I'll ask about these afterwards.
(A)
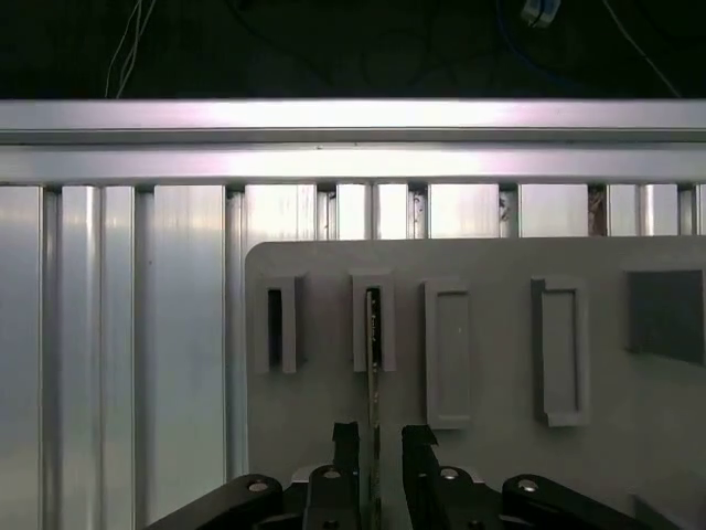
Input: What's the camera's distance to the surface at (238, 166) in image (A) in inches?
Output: 7.5 in.
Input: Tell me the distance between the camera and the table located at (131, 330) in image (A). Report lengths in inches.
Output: 7.5 in.
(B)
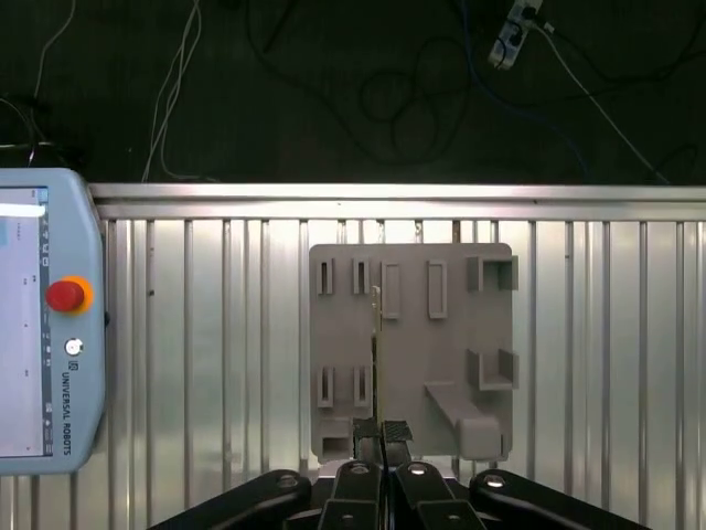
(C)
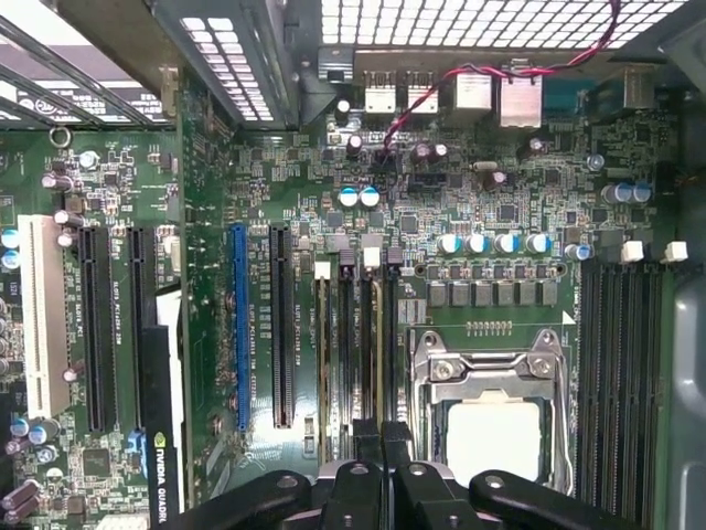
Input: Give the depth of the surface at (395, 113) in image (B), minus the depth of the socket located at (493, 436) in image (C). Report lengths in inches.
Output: 43.0 in.
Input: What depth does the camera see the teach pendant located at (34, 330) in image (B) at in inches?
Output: 16.5 in.
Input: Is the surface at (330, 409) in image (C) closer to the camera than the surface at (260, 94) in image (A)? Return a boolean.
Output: True
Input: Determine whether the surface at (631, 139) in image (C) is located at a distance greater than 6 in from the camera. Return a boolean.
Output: True
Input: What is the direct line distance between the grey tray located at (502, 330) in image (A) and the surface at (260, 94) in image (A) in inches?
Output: 39.0 in.
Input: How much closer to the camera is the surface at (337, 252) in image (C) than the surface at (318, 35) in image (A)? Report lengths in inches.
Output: 32.7 in.
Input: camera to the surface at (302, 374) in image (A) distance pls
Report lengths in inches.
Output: 7.2 in.
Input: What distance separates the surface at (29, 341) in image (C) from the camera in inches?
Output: 7.1 in.
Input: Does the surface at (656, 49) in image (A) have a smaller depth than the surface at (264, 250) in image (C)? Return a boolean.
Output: False
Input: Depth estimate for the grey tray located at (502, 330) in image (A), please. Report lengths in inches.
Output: 7.2 in.
